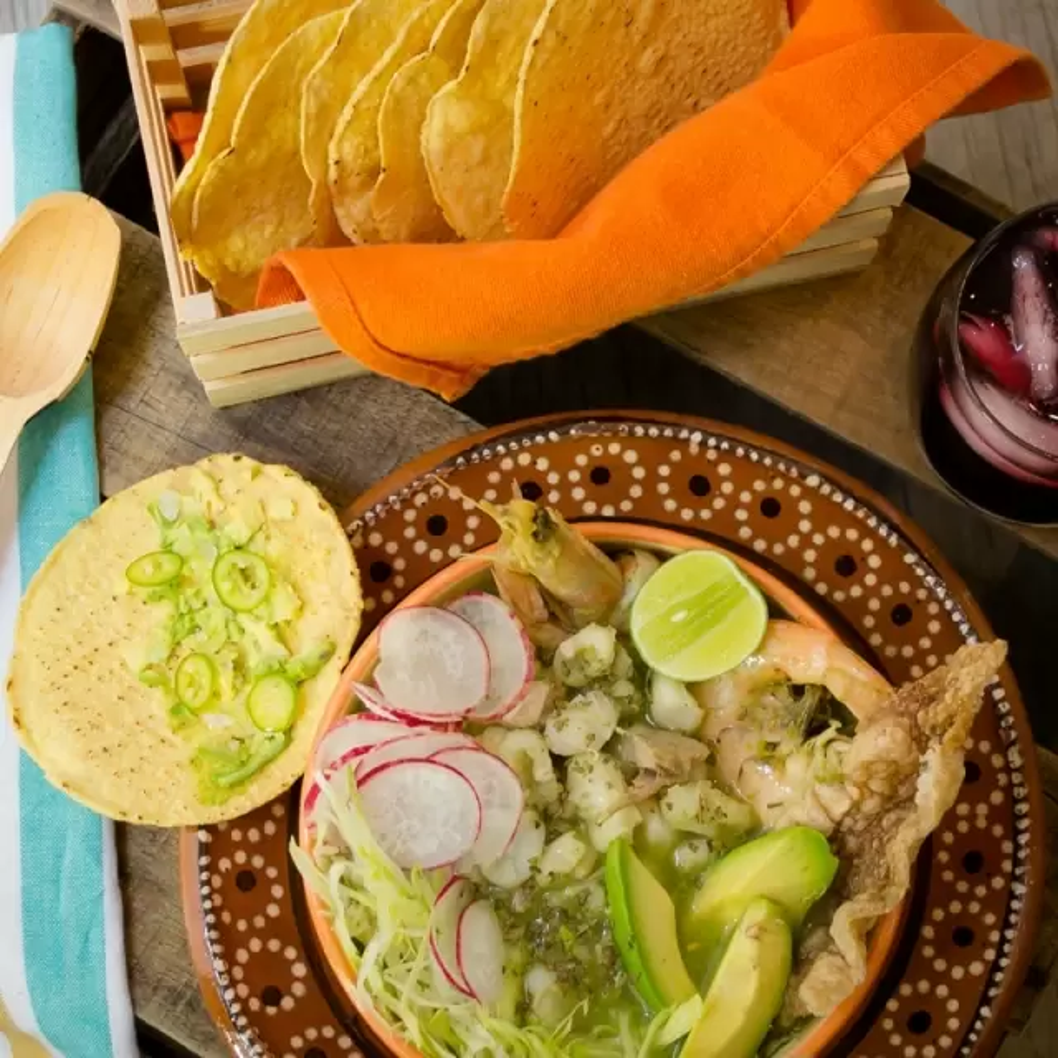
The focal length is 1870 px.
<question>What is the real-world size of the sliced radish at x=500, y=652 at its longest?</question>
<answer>Estimated 41 millimeters.</answer>
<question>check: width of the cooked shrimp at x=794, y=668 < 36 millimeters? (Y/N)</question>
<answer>Y.</answer>
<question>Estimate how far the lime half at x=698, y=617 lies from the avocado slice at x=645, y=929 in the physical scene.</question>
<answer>About 107 millimeters, straight-line.</answer>
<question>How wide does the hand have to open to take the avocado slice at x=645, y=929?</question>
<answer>Around 20 millimeters across.</answer>
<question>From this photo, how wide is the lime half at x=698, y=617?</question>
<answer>About 46 millimeters.</answer>
